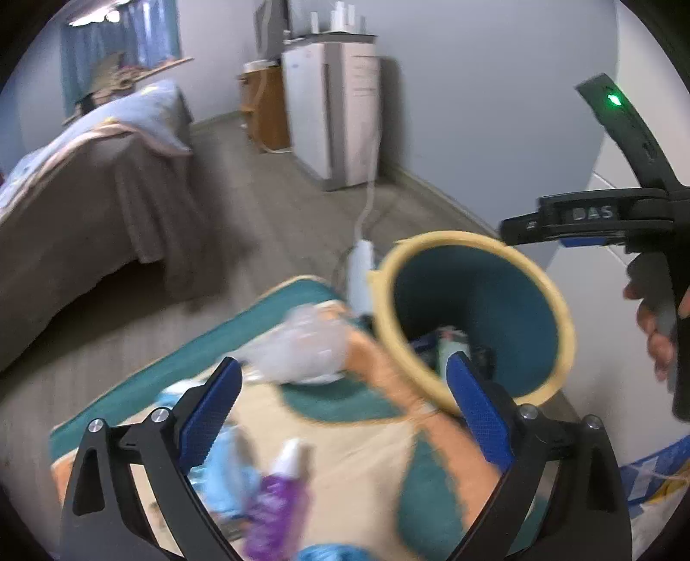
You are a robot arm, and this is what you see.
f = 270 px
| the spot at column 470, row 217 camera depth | 0.721 meters |
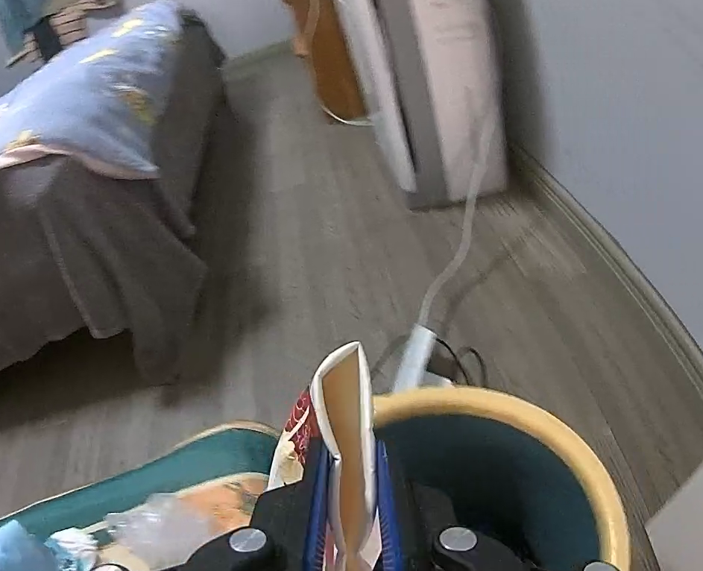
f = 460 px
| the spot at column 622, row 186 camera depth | 0.601 meters |
